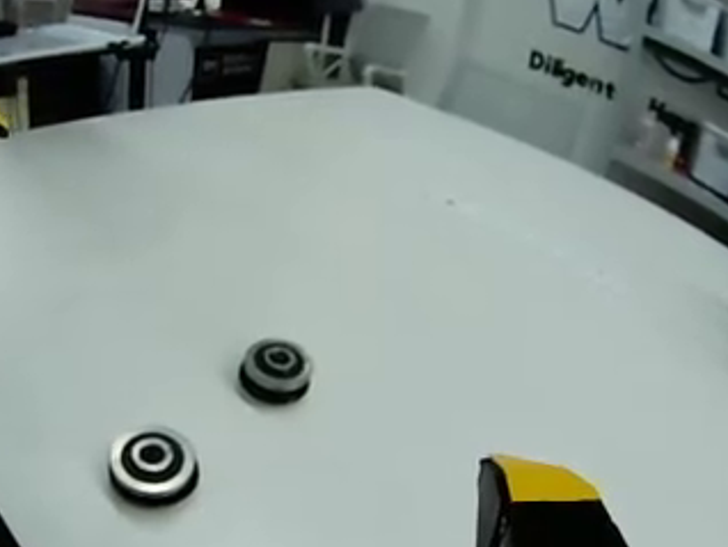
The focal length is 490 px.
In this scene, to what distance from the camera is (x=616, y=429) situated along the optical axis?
1.094ft

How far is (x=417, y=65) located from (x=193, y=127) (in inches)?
76.07

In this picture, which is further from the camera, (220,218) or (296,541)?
(220,218)

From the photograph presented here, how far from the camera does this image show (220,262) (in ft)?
1.264

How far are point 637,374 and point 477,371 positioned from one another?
0.189 metres

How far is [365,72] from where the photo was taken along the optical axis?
236.6 cm

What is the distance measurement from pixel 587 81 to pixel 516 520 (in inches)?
103.22

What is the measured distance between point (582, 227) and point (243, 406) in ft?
1.995

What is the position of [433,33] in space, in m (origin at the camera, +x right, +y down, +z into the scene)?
(0.406, -1.168, 2.200)

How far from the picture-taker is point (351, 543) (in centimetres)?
21.5

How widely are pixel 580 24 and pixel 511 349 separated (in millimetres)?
2351

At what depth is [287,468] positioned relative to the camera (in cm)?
24.3

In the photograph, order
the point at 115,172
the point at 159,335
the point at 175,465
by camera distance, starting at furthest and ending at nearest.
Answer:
1. the point at 115,172
2. the point at 159,335
3. the point at 175,465

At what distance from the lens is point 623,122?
2.191m

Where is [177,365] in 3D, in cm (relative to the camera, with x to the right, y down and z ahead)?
(-11.3, 5.9, 28.0)

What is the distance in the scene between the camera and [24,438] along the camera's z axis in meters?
0.197

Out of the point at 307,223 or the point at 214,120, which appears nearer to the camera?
the point at 307,223

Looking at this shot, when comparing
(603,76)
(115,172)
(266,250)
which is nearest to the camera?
(266,250)

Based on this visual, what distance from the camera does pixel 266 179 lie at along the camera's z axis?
0.549m

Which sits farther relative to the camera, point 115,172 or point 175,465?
point 115,172

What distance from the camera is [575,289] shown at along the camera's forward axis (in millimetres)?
513

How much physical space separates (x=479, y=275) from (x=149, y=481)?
1.217ft

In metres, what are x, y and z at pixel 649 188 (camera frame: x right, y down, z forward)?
(1.542, -0.380, 2.218)
